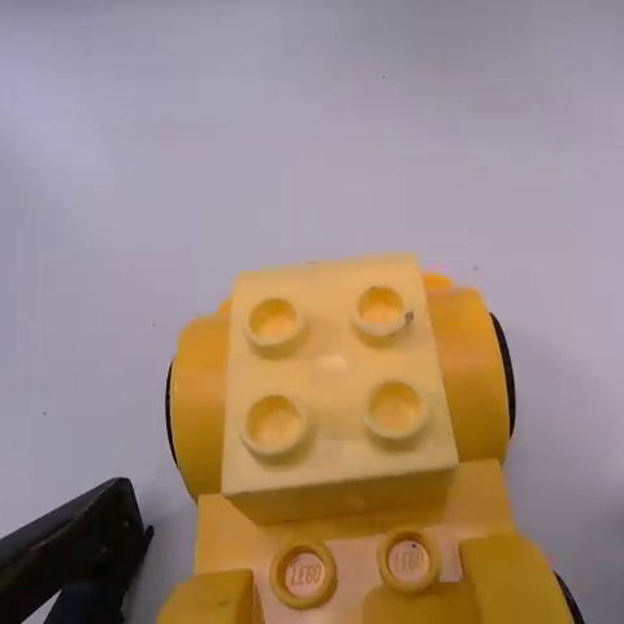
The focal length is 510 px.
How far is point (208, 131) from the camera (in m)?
0.168
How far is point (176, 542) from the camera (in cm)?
10.0
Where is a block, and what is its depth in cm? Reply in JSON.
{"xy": [337, 428], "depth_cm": 7.0}
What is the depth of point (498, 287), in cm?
13.0
